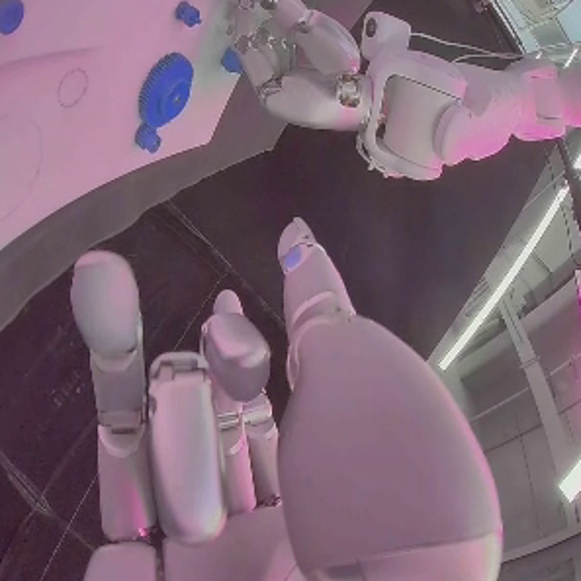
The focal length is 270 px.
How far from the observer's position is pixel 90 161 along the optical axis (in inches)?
7.37

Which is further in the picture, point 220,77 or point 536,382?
point 536,382

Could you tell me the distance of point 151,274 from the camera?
28.72 inches

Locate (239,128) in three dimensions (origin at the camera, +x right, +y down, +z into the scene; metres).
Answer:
(-0.095, -0.247, 0.470)

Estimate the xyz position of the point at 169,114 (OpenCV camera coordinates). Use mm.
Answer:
(-116, -140, 226)

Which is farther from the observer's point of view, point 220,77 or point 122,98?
point 220,77

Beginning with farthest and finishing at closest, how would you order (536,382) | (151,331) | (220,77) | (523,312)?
1. (523,312)
2. (536,382)
3. (151,331)
4. (220,77)

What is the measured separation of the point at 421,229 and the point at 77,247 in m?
1.178

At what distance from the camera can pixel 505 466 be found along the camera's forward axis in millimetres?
1894

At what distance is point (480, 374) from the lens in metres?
2.417

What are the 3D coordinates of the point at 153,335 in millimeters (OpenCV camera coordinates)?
(-398, 93, 705)

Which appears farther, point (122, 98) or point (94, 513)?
point (94, 513)

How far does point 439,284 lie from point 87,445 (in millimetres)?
1440

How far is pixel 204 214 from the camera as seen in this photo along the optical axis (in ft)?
2.787

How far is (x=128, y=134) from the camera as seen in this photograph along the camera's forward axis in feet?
0.703

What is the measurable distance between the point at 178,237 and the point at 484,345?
297.0cm

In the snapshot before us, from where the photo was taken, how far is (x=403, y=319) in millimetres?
1194

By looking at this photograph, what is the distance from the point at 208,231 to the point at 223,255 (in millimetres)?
81

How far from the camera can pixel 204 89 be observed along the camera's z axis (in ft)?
0.931

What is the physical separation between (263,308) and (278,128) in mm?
459

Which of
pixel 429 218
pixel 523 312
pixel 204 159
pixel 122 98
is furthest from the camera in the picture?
pixel 523 312

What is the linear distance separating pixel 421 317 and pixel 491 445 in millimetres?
2111

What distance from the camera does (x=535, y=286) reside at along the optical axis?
2.168 meters
